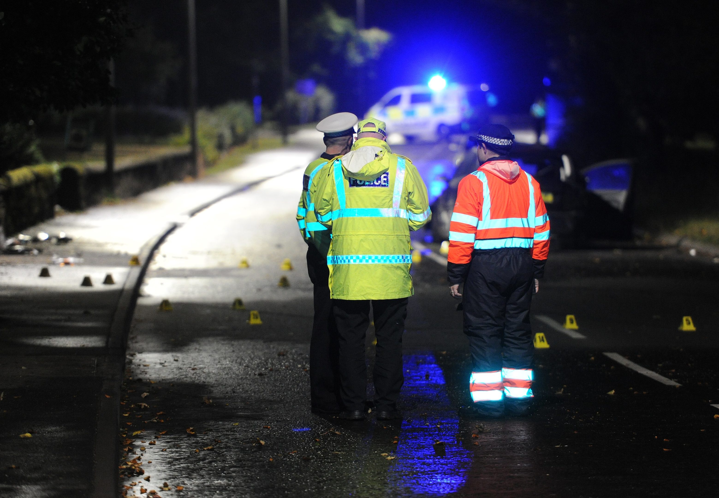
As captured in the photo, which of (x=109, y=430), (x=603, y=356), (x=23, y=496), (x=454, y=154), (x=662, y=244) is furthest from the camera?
(x=454, y=154)

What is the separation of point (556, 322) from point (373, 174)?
8.35 m

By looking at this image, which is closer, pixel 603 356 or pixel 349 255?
pixel 349 255

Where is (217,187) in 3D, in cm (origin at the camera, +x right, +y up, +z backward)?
(-369, 160, -5225)

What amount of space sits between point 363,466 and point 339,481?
1.59ft

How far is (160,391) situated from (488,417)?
2.63 m

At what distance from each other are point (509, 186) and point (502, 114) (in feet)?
159

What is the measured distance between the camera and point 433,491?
1002cm

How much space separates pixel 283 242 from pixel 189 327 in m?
14.5

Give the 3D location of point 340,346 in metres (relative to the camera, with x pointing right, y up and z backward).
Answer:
(-0.12, -0.61, -12.66)

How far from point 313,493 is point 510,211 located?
3.38m

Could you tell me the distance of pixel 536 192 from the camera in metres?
13.1

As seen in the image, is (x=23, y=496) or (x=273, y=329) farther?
(x=273, y=329)

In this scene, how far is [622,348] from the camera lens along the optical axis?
17.5 metres

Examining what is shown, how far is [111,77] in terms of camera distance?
1781 inches

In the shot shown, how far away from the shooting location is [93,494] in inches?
372

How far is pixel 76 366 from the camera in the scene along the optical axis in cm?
1473

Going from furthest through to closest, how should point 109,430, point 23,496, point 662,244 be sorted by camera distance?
point 662,244, point 109,430, point 23,496

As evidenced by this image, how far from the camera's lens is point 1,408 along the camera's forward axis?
12266mm

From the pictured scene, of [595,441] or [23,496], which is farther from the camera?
[595,441]

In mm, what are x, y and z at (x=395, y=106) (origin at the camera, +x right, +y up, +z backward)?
(1143, 4585, -64625)

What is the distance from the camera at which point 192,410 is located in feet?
43.1

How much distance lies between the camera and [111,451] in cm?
1076
